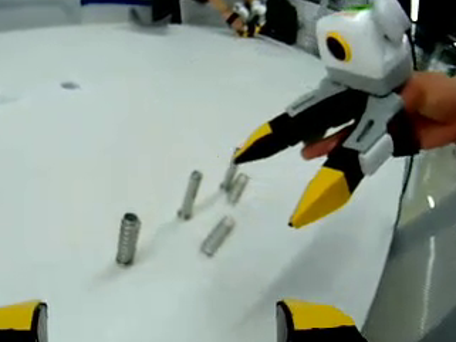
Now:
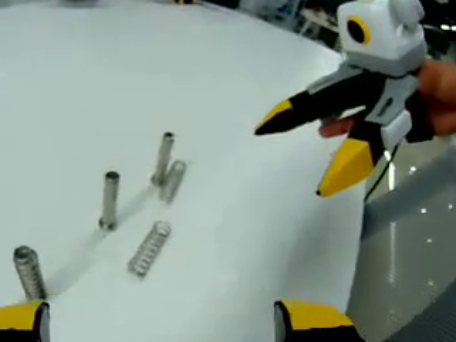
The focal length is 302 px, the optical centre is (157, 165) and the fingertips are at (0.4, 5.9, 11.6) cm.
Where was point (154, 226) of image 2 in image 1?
[222, 219]
